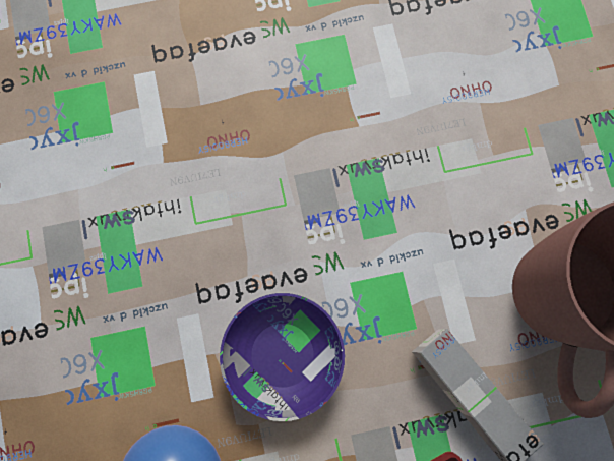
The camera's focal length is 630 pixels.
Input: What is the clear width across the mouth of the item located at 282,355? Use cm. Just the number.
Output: 8.2
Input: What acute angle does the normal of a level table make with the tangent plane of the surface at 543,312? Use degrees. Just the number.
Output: 4
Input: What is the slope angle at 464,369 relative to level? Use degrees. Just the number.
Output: 0
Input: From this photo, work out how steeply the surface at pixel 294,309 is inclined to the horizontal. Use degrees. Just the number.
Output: 46
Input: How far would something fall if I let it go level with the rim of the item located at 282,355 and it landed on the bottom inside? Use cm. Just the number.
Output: 2.3
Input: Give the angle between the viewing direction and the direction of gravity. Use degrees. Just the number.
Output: 10
